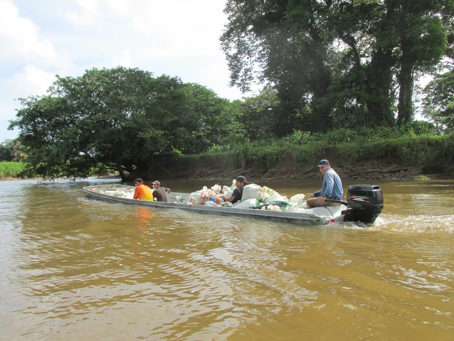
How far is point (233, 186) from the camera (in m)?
8.77
